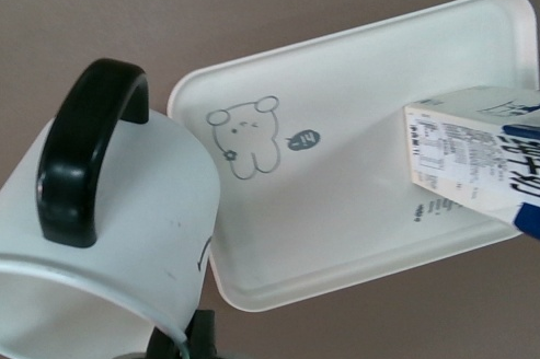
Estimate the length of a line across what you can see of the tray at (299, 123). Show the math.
Real size ≈ 21.9 cm
Opposite edges: (342, 32), (406, 268)
Size in pixels = √((406 - 342)² + (268 - 32)²) = 245 px
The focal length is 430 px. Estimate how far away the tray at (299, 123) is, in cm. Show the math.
Distance from the camera = focal length · real size / size in pixels = 430 · 21.9 / 245 = 38.4 cm
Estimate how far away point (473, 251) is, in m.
0.400
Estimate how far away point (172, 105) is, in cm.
32.8
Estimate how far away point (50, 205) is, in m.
0.110
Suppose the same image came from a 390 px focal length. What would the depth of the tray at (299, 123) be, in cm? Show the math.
Distance from the camera = focal length · real size / size in pixels = 390 · 21.9 / 245 = 34.9 cm
